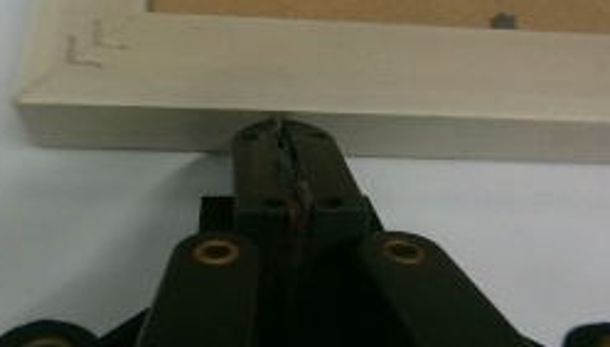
Looking through the camera, pixel (13, 111) is about 15 centimetres away.
Looking through the camera, pixel (596, 43) is about 16 centimetres away.
Looking through the camera, pixel (170, 134) is about 13 centimetres away.
Looking through the camera, pixel (119, 121) is about 13 centimetres away.
Looking through the camera, pixel (104, 215) is about 14 centimetres away.
Looking through the camera, pixel (301, 62) is about 13 centimetres away.
As far as I can tell, pixel (389, 185) is 15 centimetres from the camera.
